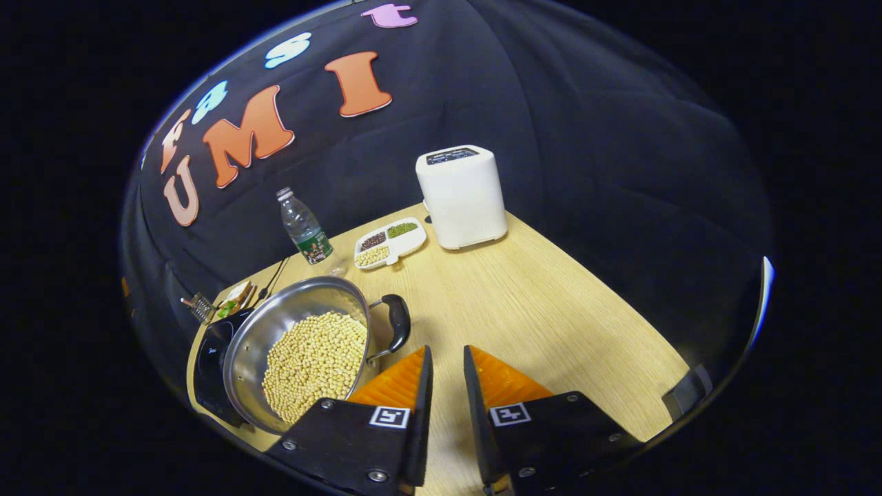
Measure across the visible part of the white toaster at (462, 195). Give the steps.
Real span ≈ 11.3 cm
Endpoints: (425, 205), (500, 186)
Span in the image = √((500 - 425)² + (205 - 186)²) = 77 px
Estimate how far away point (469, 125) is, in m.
0.568
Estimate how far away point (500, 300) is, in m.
0.254
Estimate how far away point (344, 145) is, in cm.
52.4
